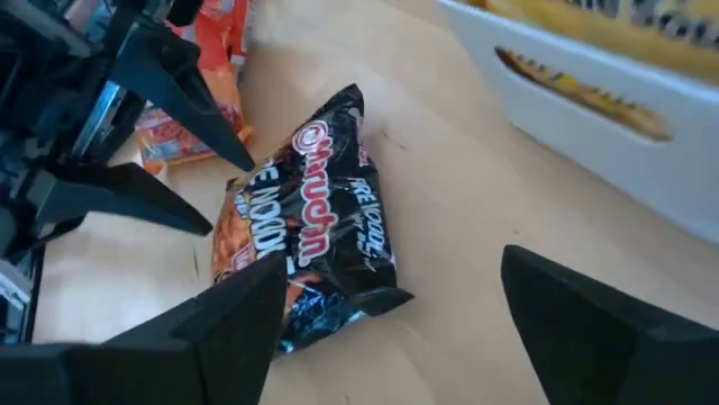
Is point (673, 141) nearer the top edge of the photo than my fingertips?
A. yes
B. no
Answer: A
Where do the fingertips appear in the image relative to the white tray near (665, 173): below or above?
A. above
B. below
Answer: B
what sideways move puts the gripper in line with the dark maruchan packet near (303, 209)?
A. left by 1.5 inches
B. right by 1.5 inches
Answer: A
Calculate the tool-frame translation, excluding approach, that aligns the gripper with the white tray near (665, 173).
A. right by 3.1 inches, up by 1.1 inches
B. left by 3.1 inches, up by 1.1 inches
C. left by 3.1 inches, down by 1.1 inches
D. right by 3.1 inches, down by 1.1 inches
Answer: A
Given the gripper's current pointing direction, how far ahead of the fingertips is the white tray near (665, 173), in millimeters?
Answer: 6 millimeters
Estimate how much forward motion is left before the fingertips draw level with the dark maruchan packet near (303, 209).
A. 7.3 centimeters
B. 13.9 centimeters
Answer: A
